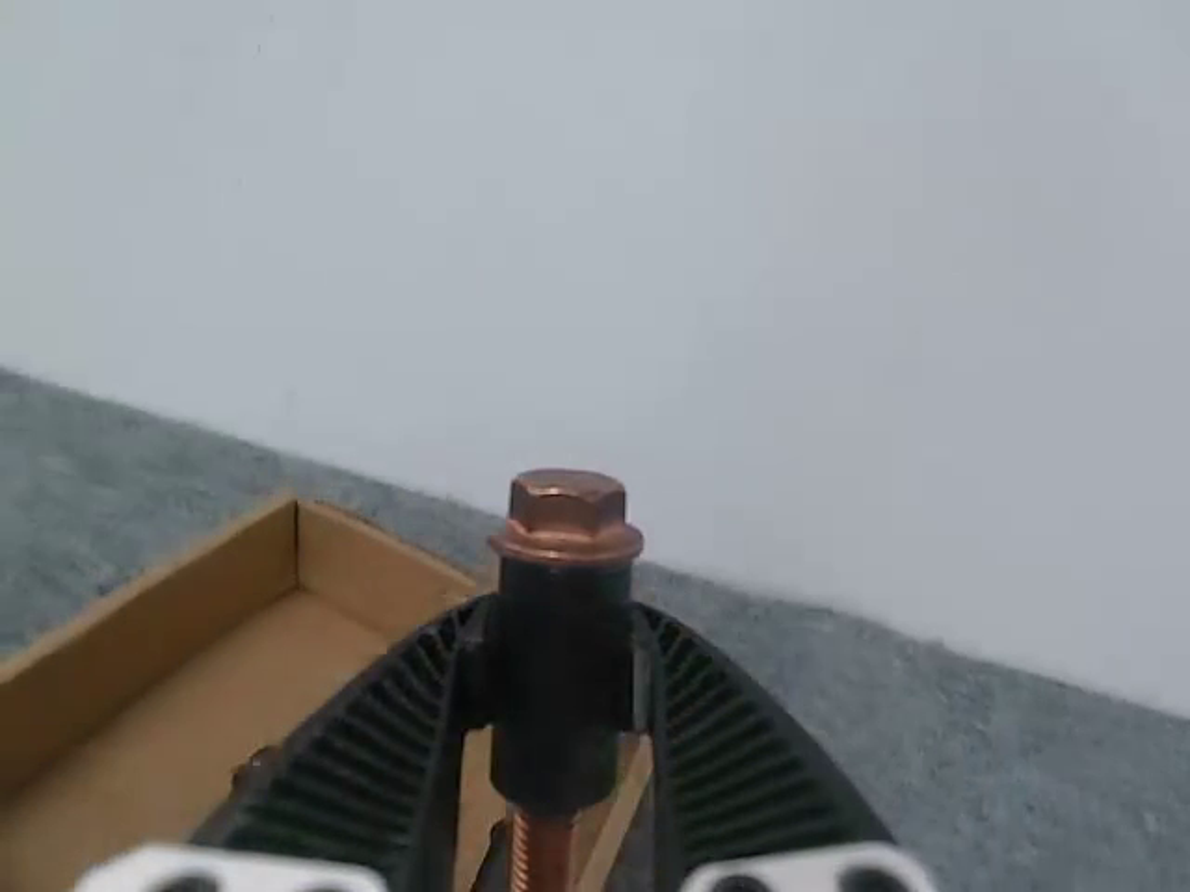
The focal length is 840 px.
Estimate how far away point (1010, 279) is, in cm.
30.4
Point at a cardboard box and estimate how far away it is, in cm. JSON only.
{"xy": [134, 707], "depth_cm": 25.3}
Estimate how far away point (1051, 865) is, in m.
0.303
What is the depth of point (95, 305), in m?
0.340
